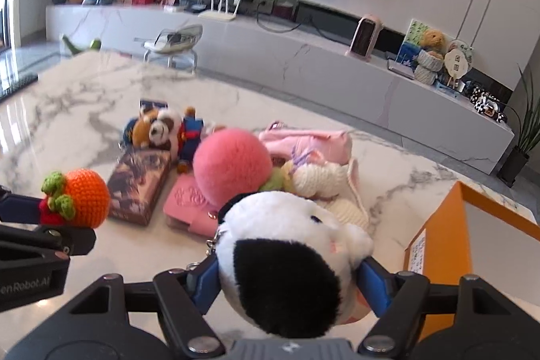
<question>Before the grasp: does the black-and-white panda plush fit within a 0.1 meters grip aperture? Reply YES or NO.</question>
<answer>YES</answer>
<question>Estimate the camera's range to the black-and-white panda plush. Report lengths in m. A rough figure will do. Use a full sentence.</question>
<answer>Along the camera's viewing axis, the black-and-white panda plush is 0.10 meters out.</answer>
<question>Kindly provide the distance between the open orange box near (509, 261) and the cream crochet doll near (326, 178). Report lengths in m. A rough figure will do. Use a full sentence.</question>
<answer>The cream crochet doll lies at a distance from the open orange box of about 0.26 meters.</answer>
